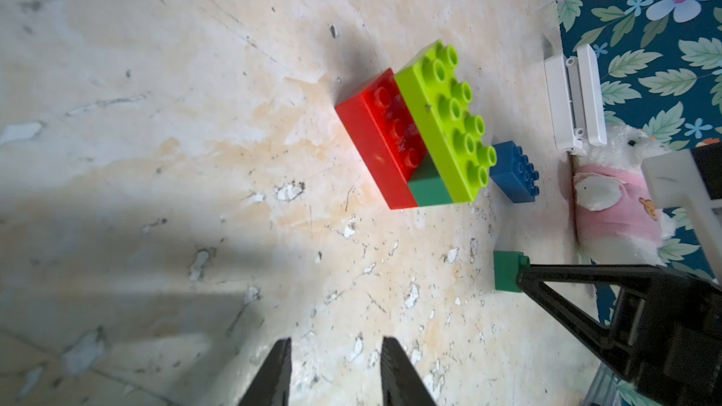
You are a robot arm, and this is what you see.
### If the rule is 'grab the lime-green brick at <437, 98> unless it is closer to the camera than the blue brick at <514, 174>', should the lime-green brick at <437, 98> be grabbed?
no

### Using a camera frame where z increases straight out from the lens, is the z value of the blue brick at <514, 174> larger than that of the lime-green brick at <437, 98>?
yes

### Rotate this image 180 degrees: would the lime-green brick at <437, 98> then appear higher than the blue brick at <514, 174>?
no

